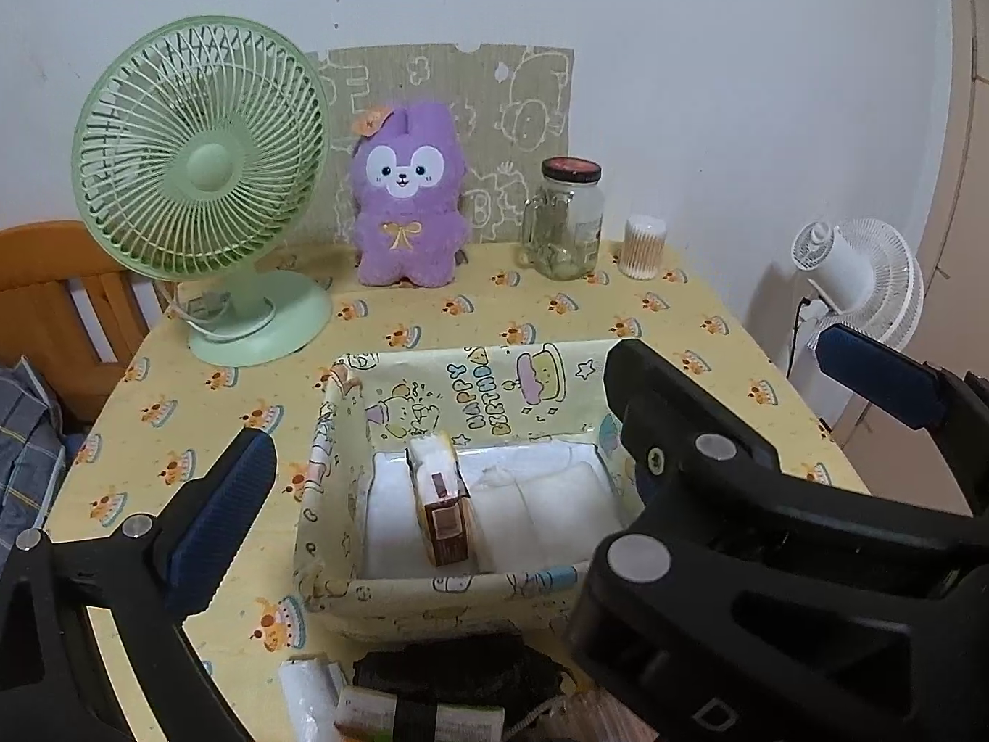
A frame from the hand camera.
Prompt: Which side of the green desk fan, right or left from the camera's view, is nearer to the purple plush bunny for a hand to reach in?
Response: Right

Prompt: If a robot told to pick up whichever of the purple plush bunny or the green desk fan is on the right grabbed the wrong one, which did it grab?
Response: The green desk fan

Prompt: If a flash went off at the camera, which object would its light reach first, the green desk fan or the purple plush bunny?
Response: The green desk fan

